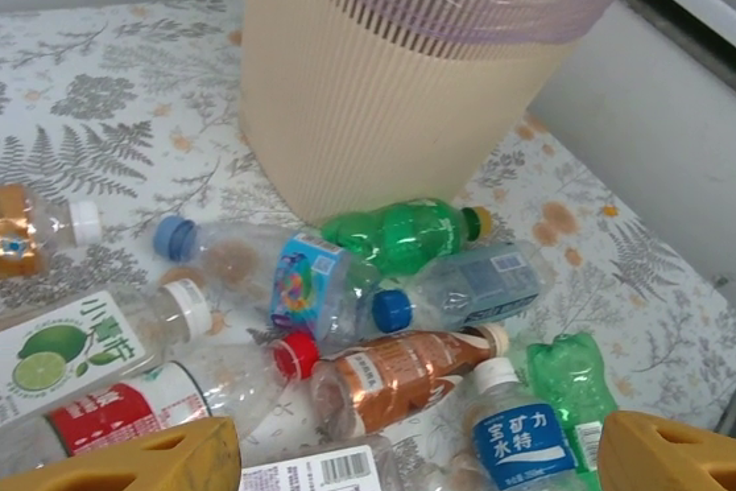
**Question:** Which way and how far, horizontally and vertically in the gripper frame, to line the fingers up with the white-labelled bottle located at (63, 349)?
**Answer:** Left: 19.7 centimeters, down: 10.3 centimeters.

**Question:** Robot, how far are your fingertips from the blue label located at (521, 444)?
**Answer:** Roughly 27.1 centimeters.

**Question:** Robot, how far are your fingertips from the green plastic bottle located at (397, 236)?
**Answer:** Roughly 32.9 centimeters.

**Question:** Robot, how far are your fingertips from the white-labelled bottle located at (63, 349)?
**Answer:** Roughly 27.6 centimeters.

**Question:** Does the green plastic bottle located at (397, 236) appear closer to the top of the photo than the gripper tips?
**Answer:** Yes.

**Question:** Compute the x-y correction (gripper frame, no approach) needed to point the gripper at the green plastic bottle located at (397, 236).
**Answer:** Left: 1.4 centimeters, down: 10.1 centimeters.

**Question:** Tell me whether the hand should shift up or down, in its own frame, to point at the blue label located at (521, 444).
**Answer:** Down.

